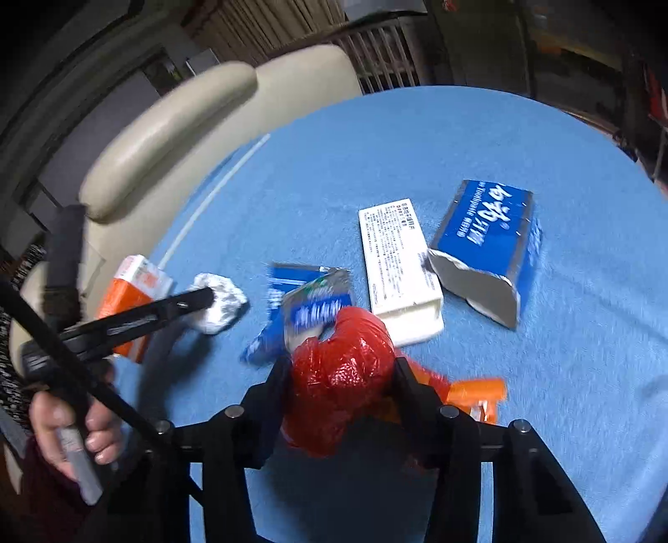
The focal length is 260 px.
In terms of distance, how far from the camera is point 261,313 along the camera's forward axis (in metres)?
0.184

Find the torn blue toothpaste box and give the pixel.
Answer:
(489,247)

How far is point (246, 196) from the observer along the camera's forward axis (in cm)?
30.7

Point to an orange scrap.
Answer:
(480, 393)

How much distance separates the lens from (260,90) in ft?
1.622

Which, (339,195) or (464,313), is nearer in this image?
(464,313)

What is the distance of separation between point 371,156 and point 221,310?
0.213 m

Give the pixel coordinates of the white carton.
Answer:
(397,267)

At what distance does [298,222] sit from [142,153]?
47.2 cm

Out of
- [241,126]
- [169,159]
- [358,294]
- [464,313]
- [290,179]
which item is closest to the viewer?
[464,313]

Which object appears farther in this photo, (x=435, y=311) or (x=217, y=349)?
(x=217, y=349)

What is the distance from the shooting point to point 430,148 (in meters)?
0.219

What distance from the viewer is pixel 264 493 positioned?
11.1cm

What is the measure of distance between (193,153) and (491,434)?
0.681m

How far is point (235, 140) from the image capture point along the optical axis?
528mm

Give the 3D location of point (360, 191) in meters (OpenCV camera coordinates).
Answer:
(0.022, -0.092, 0.218)

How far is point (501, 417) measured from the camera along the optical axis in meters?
0.092

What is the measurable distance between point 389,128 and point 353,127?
0.063 m

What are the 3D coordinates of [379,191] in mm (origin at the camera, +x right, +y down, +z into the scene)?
(37, -88, 207)

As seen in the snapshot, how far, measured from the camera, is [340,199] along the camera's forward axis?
0.724 ft
